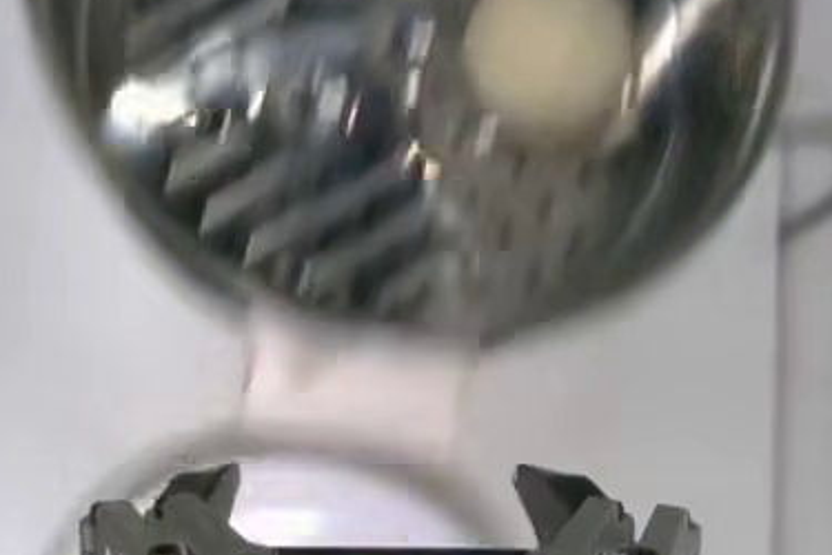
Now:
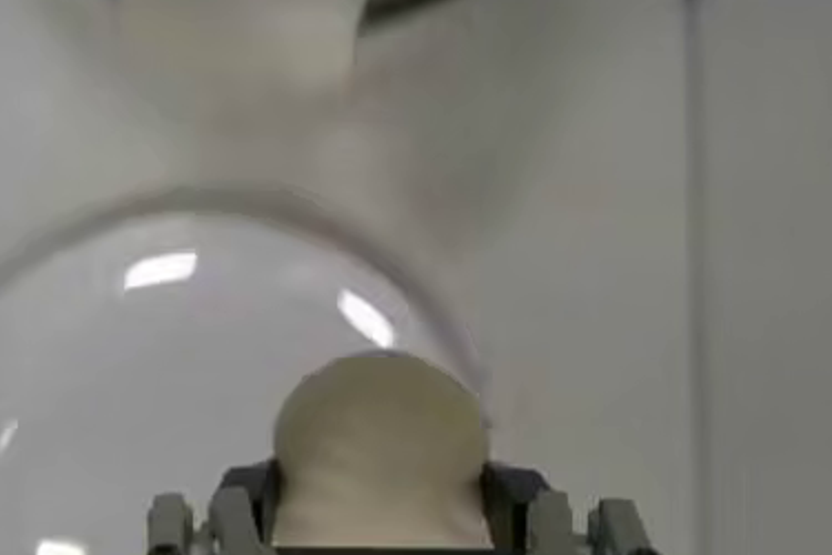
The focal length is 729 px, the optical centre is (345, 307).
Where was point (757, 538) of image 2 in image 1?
out of view
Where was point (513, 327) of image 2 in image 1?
hidden
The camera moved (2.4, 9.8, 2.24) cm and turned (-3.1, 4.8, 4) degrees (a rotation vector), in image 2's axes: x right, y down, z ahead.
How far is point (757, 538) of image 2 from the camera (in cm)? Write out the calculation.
Same point in image 1: out of view, so can't triangulate
Depth by eye ≈ 46.6 cm
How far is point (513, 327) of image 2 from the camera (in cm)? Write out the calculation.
Same point in image 1: hidden, so can't triangulate
Depth by eye ≈ 45.3 cm
